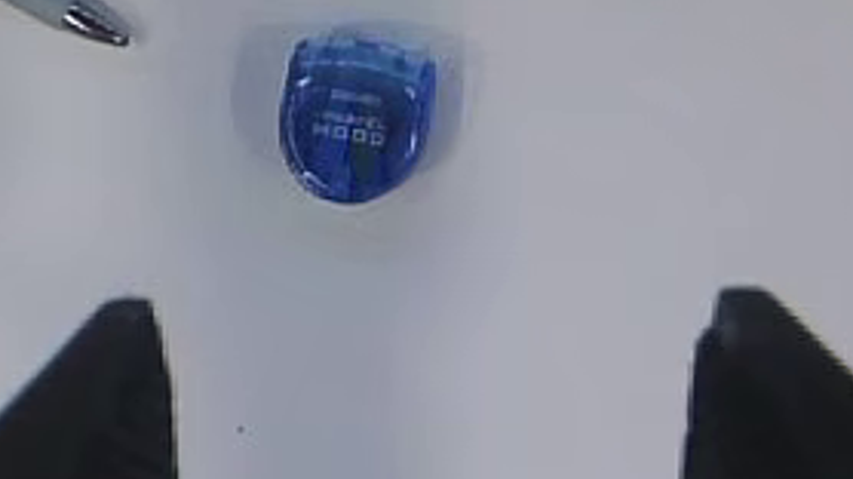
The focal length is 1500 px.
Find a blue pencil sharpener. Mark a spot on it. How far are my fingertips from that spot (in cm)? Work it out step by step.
Where the fingertips would meet: pixel (421, 336), depth ≈ 12.1 cm
Blue pencil sharpener: pixel (360, 115), depth ≈ 37.0 cm
Ahead = object depth − fingertip depth = 37.0 − 12.1 = 24.9 cm
Right of the fingertips ≈ -1.7 cm
Down from the fingertips ≈ -0.2 cm
Straight-line distance = √(ahead² + right² + down²) = √(24.9² + (-1.7)² + (-0.2)²) = 25.0 cm
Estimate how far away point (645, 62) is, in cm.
38.3
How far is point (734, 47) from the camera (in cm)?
38.1
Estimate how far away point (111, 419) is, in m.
0.097
